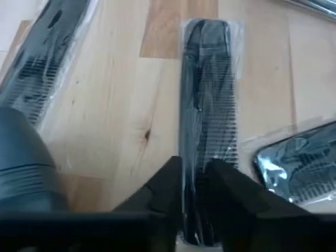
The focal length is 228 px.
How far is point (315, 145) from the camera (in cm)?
8.7
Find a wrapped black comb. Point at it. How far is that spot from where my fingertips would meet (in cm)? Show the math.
Where the fingertips would meet: pixel (195, 165), depth ≈ 10.9 cm
Wrapped black comb: pixel (208, 105), depth ≈ 9.0 cm
Forward = object depth - fingertip depth = 9.0 - 10.9 = -1.9 cm
Right of the fingertips ≈ 0.3 cm
Down from the fingertips ≈ -2.7 cm
Straight-line distance = √(forward² + right² + down²) = √((-1.9)² + 0.3² + (-2.7)²) = 3.3 cm
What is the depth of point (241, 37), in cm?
9.8
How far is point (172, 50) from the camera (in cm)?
10.0
